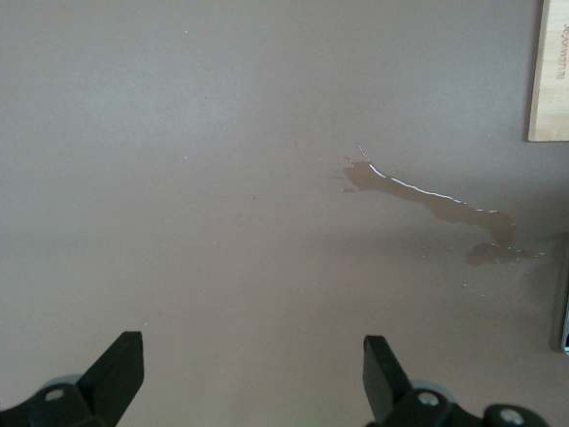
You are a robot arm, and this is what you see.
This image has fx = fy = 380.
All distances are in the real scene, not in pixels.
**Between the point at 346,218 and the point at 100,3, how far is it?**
18.5 inches

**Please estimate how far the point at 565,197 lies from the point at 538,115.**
5.3 inches

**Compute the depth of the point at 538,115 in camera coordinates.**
21.4 inches

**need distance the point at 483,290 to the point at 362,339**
8.2 inches

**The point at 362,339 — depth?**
24.5 inches

